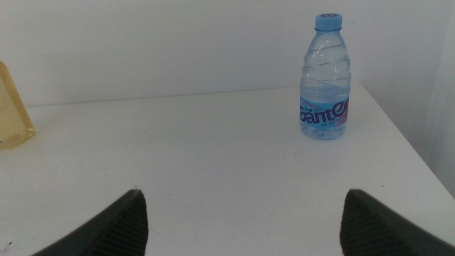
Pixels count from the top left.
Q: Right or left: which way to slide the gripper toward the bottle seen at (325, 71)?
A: right
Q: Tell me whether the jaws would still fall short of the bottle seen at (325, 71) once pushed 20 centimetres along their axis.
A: yes
